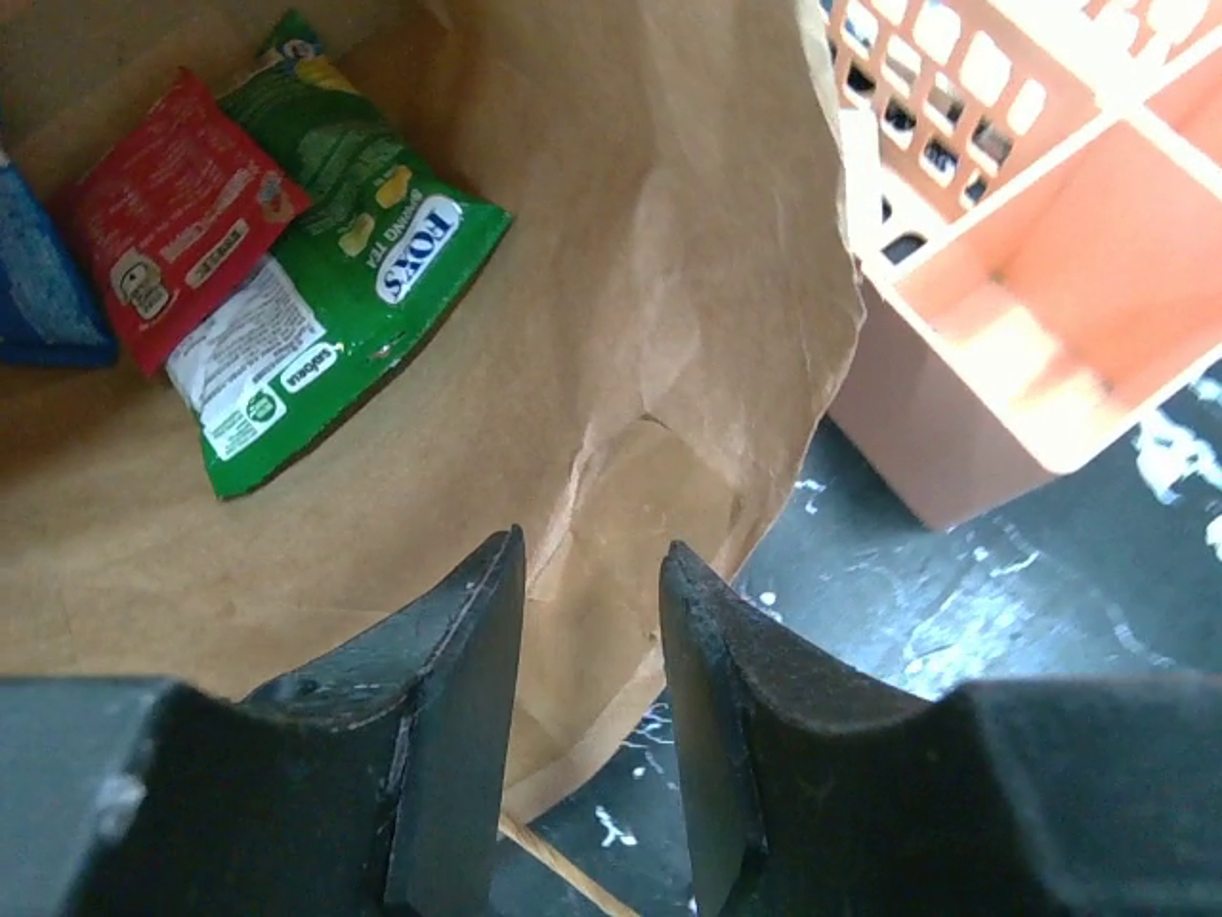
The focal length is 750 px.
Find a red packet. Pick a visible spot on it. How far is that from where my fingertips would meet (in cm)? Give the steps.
Where the fingertips would meet: pixel (588, 559), depth: about 14.9 cm
Red packet: pixel (182, 211), depth: about 30.1 cm
Ahead = object depth - fingertip depth = 30.1 - 14.9 = 15.2 cm
Right of the fingertips: about -16.7 cm
Down from the fingertips: about -12.2 cm
Straight-line distance = sqrt(ahead^2 + right^2 + down^2) = sqrt(15.2^2 + (-16.7)^2 + (-12.2)^2) = 25.7 cm
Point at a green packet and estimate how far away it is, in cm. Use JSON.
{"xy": [354, 268], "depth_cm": 28.2}
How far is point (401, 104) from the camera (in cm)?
32.3
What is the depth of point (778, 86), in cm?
13.0
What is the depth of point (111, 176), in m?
0.32
